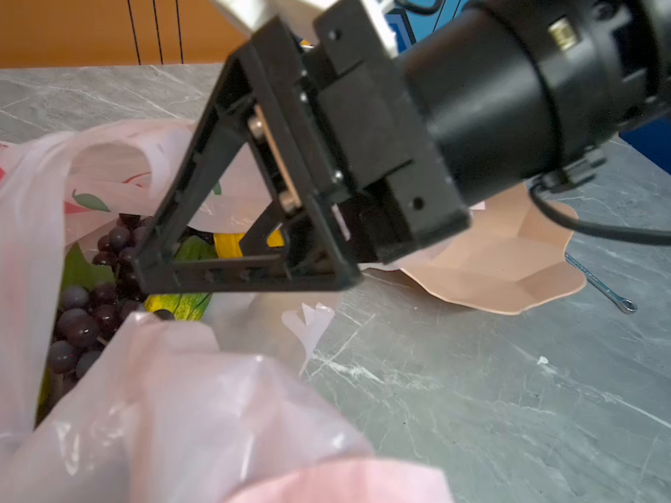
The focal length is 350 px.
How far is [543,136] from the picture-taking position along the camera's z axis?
0.101m

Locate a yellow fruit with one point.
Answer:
(229, 241)

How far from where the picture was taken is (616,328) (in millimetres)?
435

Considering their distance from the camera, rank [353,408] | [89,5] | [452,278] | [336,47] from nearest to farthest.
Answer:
[336,47], [353,408], [452,278], [89,5]

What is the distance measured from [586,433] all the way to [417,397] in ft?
0.506

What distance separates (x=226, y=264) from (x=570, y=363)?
0.398 meters

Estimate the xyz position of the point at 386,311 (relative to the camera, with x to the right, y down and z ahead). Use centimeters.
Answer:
(4.8, 5.6, 37.1)

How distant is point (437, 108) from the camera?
9.8 centimetres

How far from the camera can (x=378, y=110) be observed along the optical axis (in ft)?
0.293

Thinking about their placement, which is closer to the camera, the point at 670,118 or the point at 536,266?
the point at 670,118

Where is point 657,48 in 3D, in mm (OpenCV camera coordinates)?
(76, -46, 93)

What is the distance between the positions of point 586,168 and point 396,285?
0.292 meters

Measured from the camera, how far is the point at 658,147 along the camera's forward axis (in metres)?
0.745

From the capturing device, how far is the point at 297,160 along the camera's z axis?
9.5cm

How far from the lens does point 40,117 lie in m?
0.411

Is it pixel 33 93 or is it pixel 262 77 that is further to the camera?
pixel 33 93

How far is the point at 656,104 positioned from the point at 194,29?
2.116ft

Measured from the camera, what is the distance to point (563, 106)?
96mm
